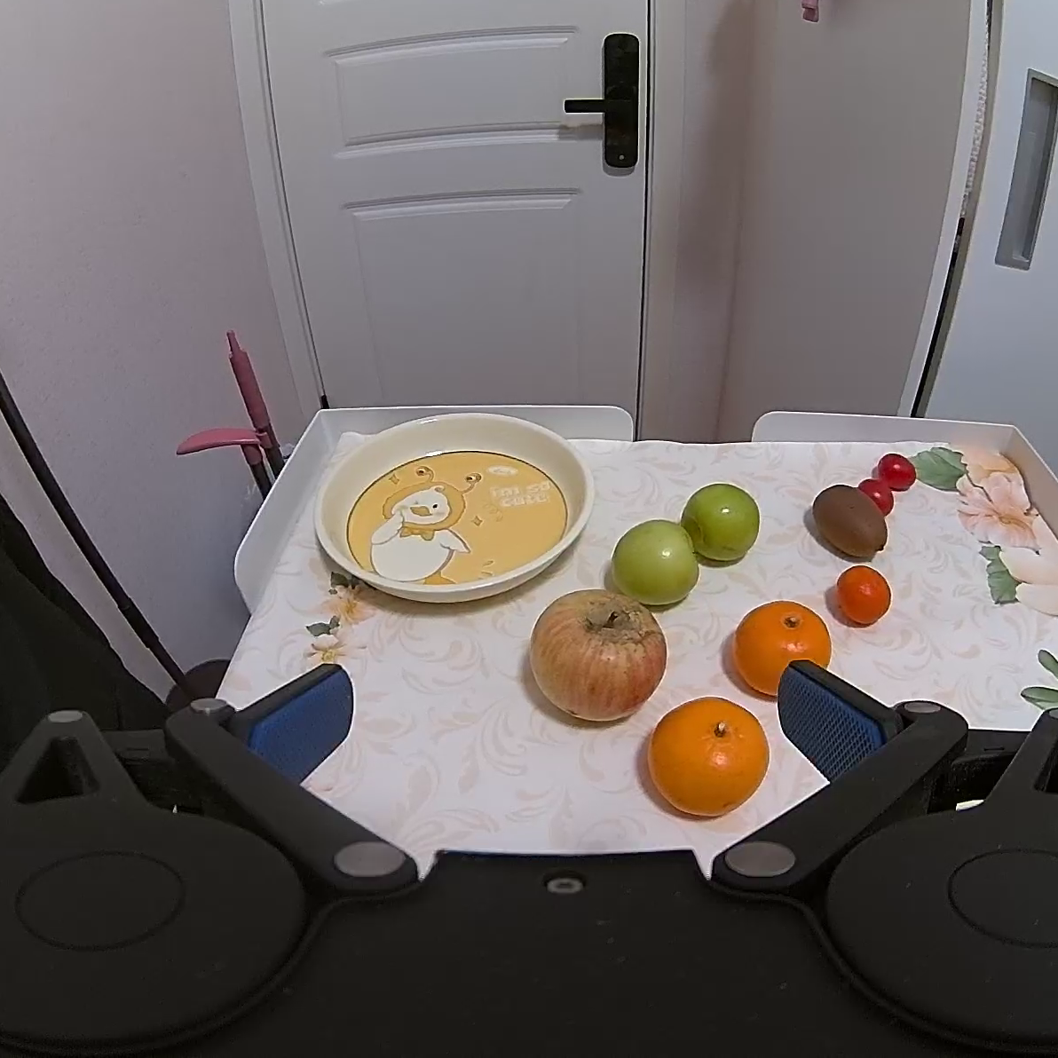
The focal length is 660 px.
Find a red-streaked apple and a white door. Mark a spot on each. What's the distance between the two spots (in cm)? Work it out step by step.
Red-streaked apple: at (599, 654), depth ≈ 32.4 cm
White door: at (460, 126), depth ≈ 113.4 cm
Difference across the image ≈ 87.2 cm
Depth difference = 113.4 - 32.4 = 81.0 cm
Total distance = √(difference across the image² + depth difference²) = √(87.2² + 81.0²) = 119.0 cm
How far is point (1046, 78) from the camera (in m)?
0.372
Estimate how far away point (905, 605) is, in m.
0.420
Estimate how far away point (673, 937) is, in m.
0.050
